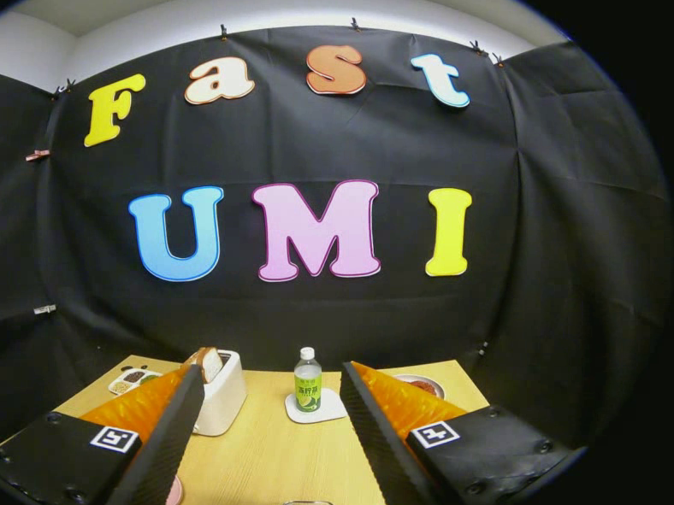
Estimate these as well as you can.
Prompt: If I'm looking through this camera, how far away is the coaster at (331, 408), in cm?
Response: It's roughly 58.7 centimetres from the lens.

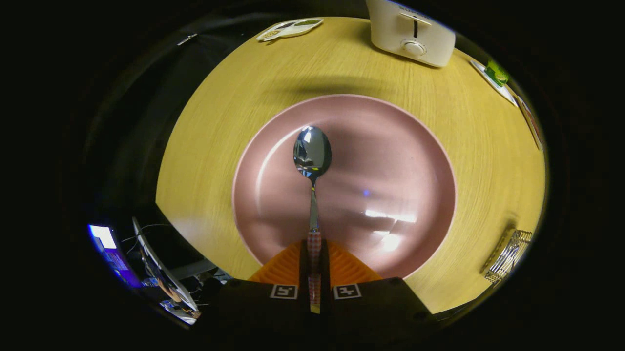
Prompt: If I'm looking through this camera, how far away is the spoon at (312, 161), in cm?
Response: It's roughly 14.5 centimetres from the lens.

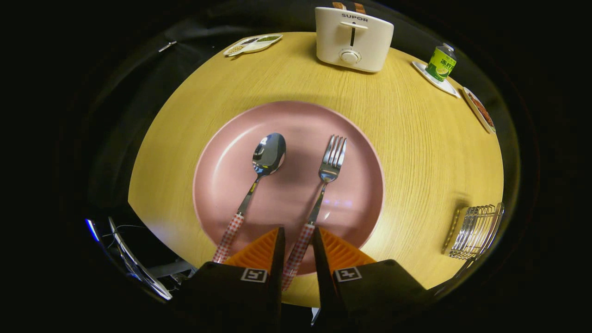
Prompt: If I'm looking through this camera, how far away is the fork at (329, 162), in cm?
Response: It's roughly 15.7 centimetres from the lens.

